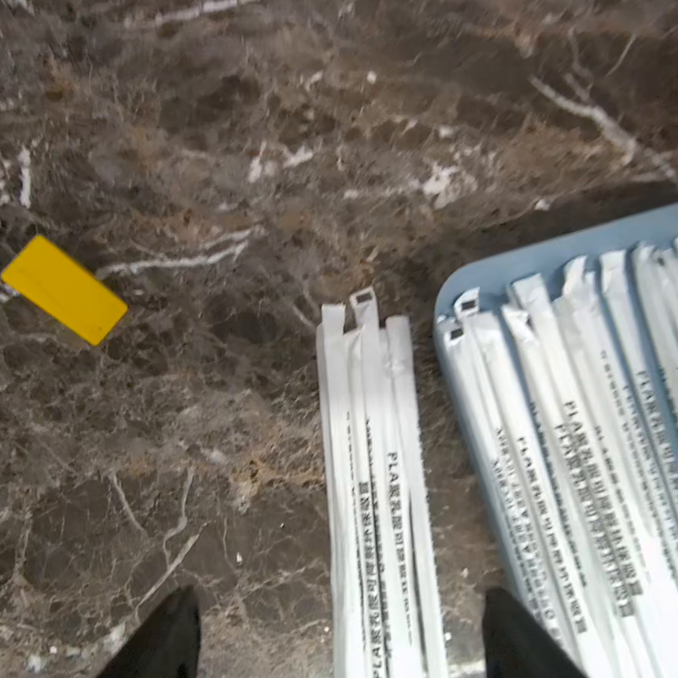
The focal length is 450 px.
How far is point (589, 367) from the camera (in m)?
0.244
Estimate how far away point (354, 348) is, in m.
0.253
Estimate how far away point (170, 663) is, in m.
0.080
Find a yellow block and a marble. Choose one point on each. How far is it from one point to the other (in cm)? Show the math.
Yellow block: at (42, 273), depth ≈ 24.0 cm
Marble: at (277, 140), depth ≈ 28.9 cm
Difference across the image ≈ 14.9 cm
Depth difference = 28.9 - 24.0 = 4.9 cm
Total distance = sqrt(difference across the image^2 + depth difference^2) = sqrt(14.9^2 + 4.9^2) = 15.7 cm
